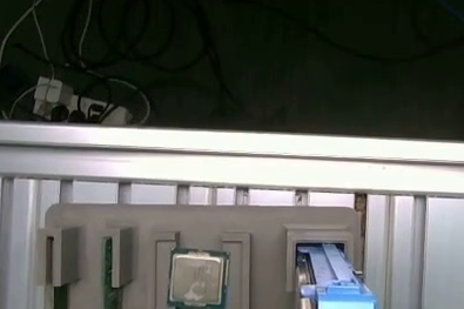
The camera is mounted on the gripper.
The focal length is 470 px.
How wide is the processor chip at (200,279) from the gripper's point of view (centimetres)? 3.6 cm
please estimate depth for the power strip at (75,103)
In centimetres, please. 111.0 cm
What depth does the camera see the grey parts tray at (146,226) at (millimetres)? 301 mm
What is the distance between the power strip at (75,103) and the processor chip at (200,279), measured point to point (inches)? 38.5 in
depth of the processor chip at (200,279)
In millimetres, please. 290 mm
